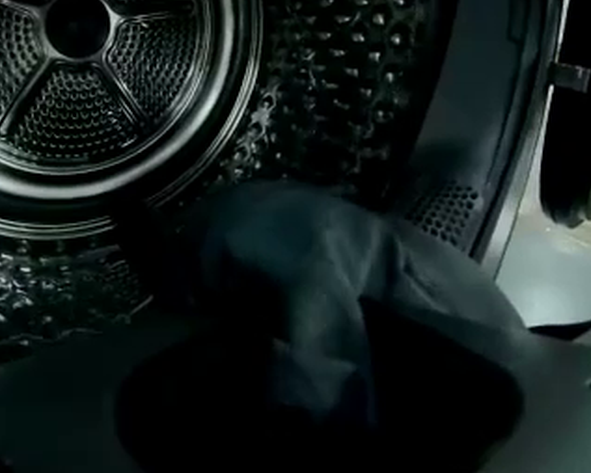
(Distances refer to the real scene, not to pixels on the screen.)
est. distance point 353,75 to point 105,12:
36.6 cm
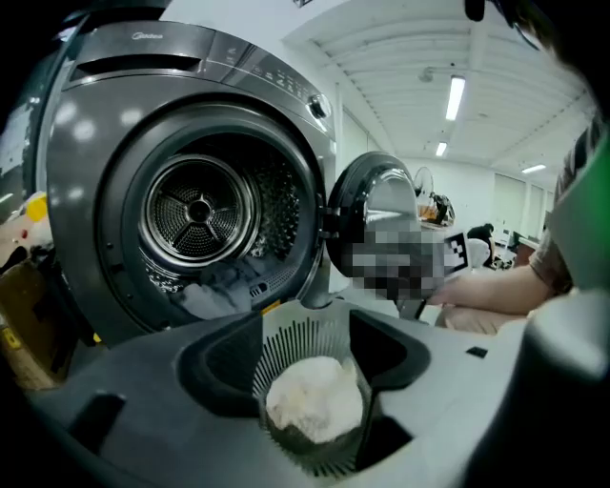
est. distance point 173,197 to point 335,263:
67.1 cm
